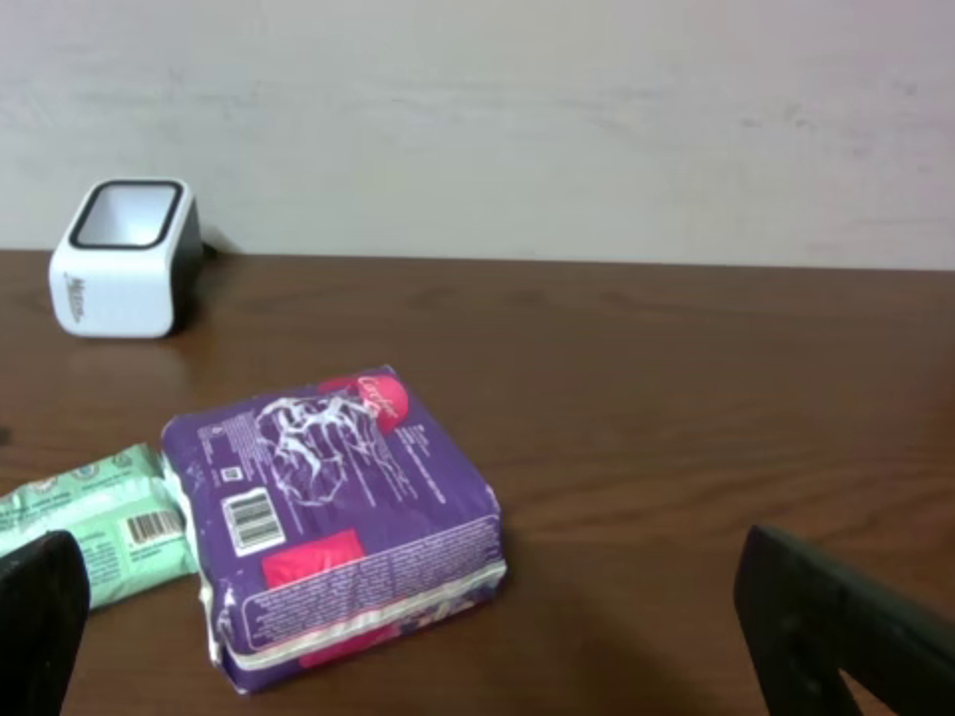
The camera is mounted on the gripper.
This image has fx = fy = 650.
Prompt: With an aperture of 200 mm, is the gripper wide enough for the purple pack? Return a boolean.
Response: true

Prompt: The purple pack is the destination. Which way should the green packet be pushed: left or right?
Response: right

